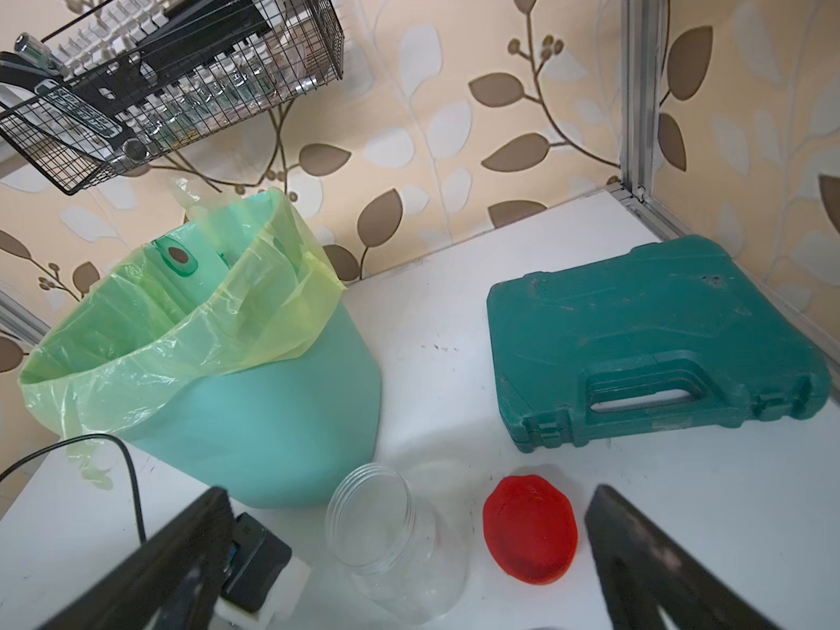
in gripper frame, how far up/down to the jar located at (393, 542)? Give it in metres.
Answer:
down: 0.146 m
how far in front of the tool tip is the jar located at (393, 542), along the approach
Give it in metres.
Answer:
0.081 m
